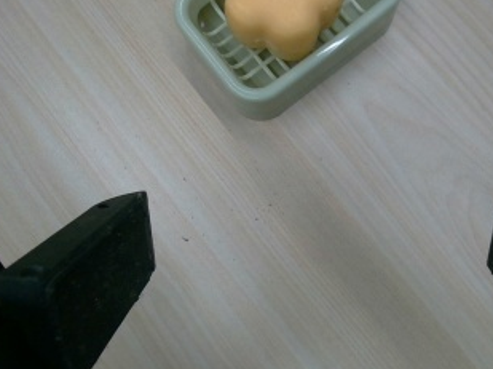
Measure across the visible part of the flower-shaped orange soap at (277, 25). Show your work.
Actual size ≈ 5.1 cm
Opposite edges: (230, 25), (327, 25)
Size in pixels = 327 - 230 = 97 px
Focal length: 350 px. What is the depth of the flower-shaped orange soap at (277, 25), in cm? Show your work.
Depth = focal length * actual size / size in pixels = 350 * 5.1 / 97 = 18.4 cm
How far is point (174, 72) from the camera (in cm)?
22.5
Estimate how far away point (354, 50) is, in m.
0.214
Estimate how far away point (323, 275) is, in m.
0.211
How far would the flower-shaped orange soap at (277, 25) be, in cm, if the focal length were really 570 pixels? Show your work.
Depth = focal length * actual size / size in pixels = 570 * 5.1 / 97 = 30.0 cm
